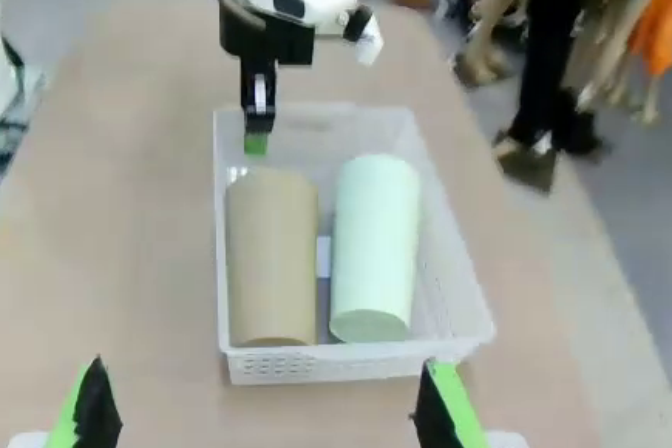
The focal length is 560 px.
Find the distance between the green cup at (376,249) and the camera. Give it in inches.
The green cup at (376,249) sits about 17.6 inches away.
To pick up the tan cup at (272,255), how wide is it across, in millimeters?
73 millimeters
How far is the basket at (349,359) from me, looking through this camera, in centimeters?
I'd say 39.7 centimeters.
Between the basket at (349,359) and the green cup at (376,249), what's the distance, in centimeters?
9.6 centimeters
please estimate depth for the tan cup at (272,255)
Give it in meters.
Roughly 0.439 meters.
